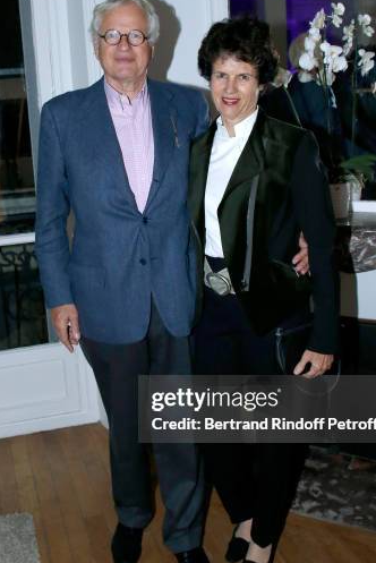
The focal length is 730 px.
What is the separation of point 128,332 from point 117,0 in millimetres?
837

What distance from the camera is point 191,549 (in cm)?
207

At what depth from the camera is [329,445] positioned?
2.77 m

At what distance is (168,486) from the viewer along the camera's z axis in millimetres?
2083

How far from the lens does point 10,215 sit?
3020 millimetres

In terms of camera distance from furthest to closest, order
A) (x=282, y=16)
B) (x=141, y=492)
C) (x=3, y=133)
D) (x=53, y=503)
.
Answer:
1. (x=282, y=16)
2. (x=3, y=133)
3. (x=53, y=503)
4. (x=141, y=492)

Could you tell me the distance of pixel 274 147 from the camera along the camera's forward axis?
1.77 metres

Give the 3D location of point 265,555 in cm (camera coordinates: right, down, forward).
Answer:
(22, 77, 204)

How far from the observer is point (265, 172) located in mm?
1772

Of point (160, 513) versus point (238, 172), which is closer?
point (238, 172)

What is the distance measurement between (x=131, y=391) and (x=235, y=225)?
0.55 metres

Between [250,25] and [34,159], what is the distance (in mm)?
1497

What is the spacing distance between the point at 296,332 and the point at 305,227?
285 mm

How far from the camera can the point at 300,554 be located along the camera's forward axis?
7.08 ft

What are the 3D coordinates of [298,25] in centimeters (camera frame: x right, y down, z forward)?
(99, -230, 664)

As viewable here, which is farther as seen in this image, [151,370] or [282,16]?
[282,16]

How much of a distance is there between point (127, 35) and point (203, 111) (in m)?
0.33

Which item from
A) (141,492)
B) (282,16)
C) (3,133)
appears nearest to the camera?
(141,492)

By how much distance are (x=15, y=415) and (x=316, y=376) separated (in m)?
1.59

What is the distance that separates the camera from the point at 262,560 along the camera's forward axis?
6.66 ft

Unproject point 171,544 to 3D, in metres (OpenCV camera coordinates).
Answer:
(-0.05, 0.75, 2.09)

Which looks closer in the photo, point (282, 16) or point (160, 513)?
point (160, 513)

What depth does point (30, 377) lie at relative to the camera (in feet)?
10.1
